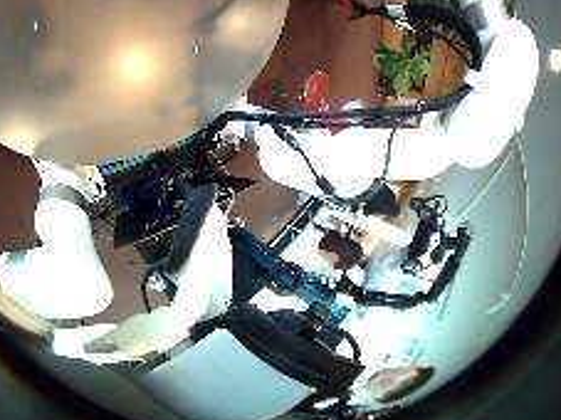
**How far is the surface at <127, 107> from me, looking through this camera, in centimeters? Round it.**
About 22 cm

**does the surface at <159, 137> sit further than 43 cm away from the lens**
No

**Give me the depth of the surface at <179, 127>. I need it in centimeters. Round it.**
About 33 cm

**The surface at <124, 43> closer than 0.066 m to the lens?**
No

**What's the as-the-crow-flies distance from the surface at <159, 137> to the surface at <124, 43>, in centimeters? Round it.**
About 19 cm

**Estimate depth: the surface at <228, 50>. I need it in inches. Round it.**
About 11 in

